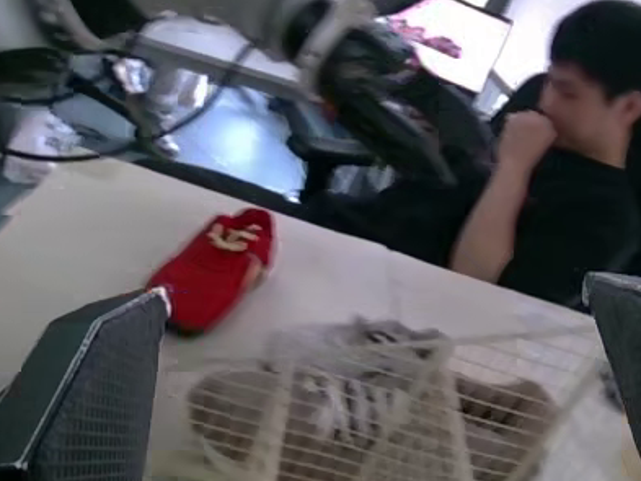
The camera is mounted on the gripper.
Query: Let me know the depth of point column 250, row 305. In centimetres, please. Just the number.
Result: 63.0
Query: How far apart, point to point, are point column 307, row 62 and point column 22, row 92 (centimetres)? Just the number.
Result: 21.3
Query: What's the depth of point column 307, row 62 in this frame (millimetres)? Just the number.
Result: 381
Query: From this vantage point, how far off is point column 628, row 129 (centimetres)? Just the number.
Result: 102.6
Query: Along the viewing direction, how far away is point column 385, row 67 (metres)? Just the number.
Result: 0.378
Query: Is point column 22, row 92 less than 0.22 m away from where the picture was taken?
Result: no
